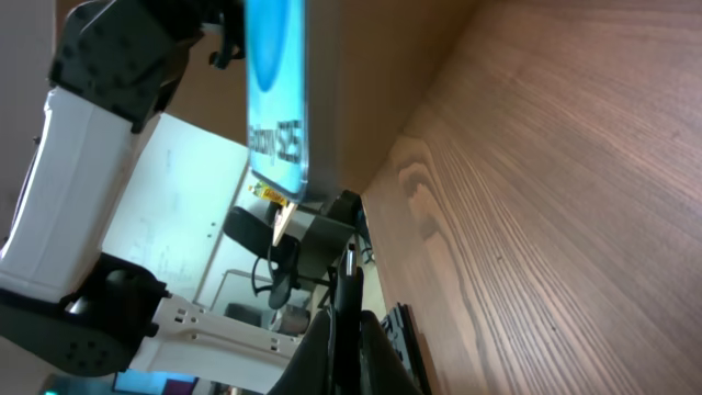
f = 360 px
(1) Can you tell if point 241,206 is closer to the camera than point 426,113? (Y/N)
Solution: N
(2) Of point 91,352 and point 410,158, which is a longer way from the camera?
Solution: That would be point 410,158.
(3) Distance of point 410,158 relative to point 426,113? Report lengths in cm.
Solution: Looks like 10.0 centimetres.
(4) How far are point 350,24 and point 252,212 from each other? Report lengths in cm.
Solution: I'd say 222.9 centimetres.
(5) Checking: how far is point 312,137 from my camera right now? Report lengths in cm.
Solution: Close to 6.5 centimetres.
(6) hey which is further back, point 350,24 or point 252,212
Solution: Probably point 252,212.
